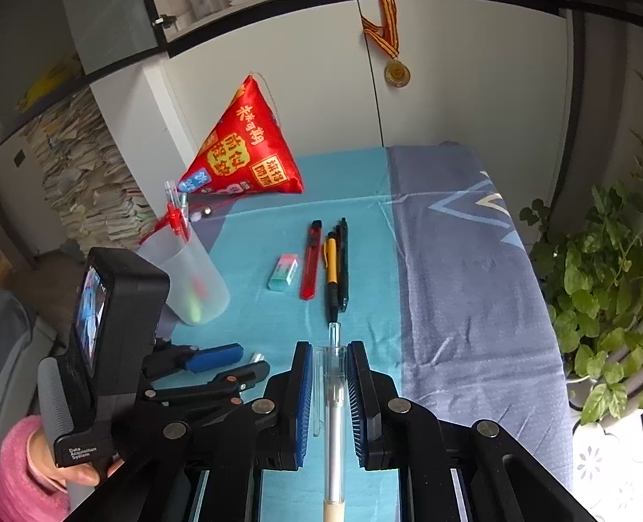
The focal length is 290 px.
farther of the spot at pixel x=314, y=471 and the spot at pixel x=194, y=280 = spot at pixel x=194, y=280
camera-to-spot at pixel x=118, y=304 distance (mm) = 101
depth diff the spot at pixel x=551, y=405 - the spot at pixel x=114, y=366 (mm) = 54
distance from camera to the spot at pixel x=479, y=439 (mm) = 57
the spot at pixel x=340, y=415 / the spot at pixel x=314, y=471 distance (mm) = 110
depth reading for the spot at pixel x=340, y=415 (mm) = 110
